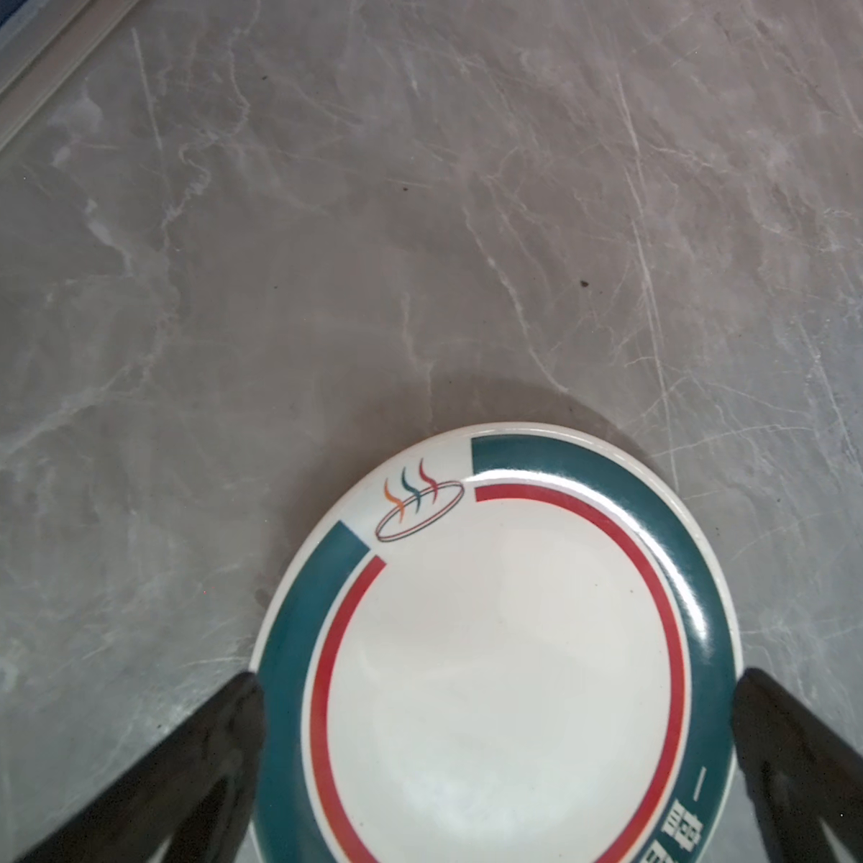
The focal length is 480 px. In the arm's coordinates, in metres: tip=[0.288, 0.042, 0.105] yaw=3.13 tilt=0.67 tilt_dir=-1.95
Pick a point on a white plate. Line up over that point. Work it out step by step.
White plate: at (500, 673)
Spot straight below the gripper: (439, 606)
Gap right in the image ≈ 0.023 m
Gap up in the image ≈ -0.025 m
Image right, in the arm's axes = (cos(yaw), sin(yaw)) = (cos(3.13), sin(3.13)) = (-1.000, 0.012)
Image up, in the arm's axes = (-sin(yaw), cos(yaw)) = (-0.012, -1.000)
Move = gap right × image right + gap up × image up = 0.023 × (-1.000, 0.012) + (-0.025) × (-0.012, -1.000) = (-0.023, 0.025) m
Goal = tip + move = (0.288, 0.042) + (-0.023, 0.025) = (0.265, 0.067) m
Distance to move = √((-0.023)² + 0.025²) = 0.034 m
Lined up before moving (within 0.02 m)? 0.034 ≥ 0.02, so no
